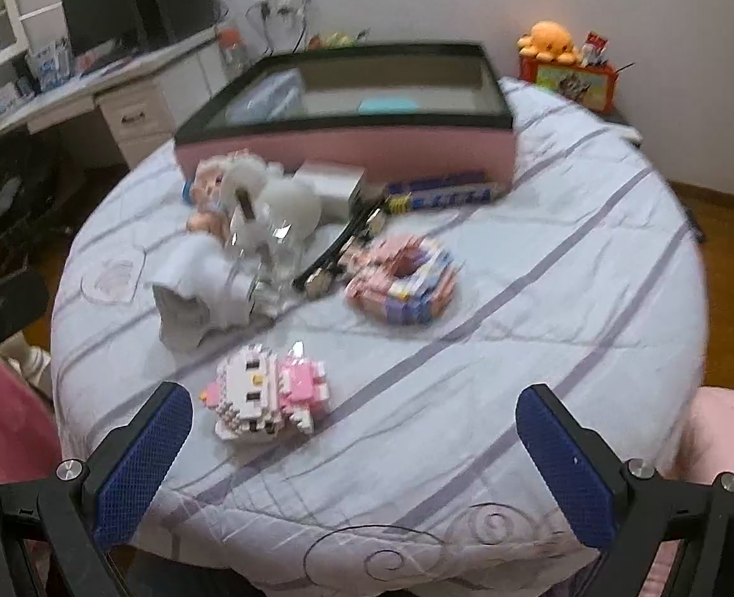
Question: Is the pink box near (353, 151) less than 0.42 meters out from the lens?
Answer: yes

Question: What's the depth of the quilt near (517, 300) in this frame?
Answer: Roughly 20.1 centimeters.

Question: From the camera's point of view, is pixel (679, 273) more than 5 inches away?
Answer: yes

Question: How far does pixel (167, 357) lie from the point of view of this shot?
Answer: Approximately 19.9 centimeters.

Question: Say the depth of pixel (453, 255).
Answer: About 23.0 centimeters.

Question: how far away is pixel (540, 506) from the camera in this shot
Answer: Roughly 13.3 centimeters from the viewpoint.

